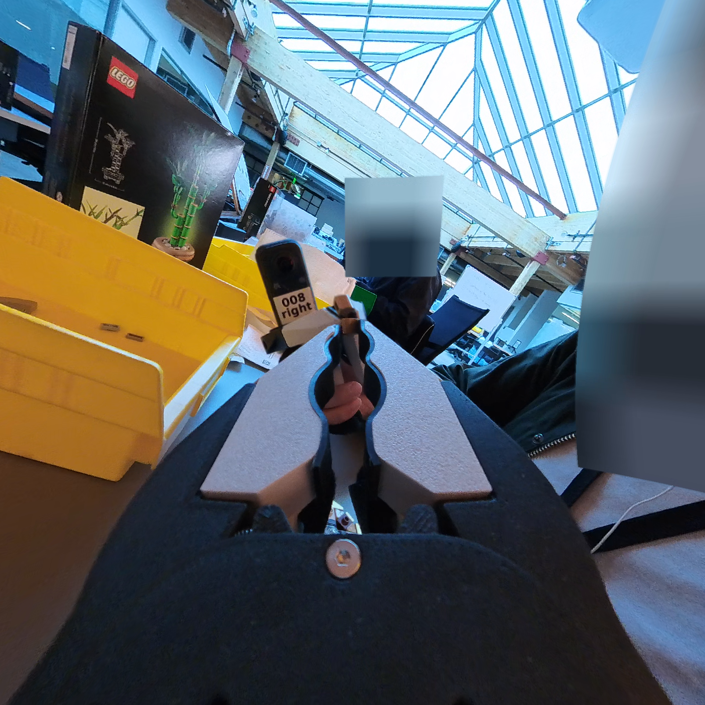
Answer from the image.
Question: distance camera the spot at pixel (48,313)
[a] 0.572m [b] 0.301m
Answer: b

Question: The spot at pixel (91,113) to the spot at pixel (169,326), how far?
[a] 0.229m [b] 0.480m
Answer: a

Question: What is the distance between the camera and the spot at pixel (91,113)?
[a] 0.064m [b] 0.308m [c] 0.141m
Answer: b

Question: Can you measure the spot at pixel (601,99) to the spot at pixel (48,313)?
[a] 14.311m [b] 6.948m
Answer: b

Question: Which is closer to where the photo was taken from, the spot at pixel (601,99) or the spot at pixel (241,201)?
[a] the spot at pixel (601,99) [b] the spot at pixel (241,201)
Answer: b

